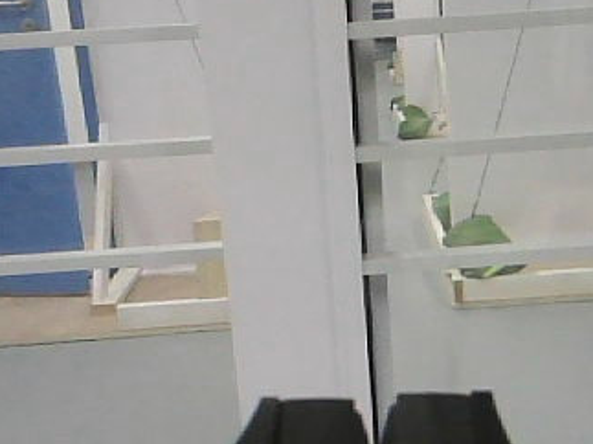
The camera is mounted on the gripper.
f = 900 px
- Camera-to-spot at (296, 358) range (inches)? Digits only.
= 20.8
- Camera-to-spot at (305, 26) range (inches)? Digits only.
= 19.0
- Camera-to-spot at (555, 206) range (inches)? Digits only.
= 20.1
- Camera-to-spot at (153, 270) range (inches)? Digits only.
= 22.7
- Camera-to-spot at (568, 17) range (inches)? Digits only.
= 19.0
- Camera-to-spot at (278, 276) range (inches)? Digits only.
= 20.3
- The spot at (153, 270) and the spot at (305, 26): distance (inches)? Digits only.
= 7.4
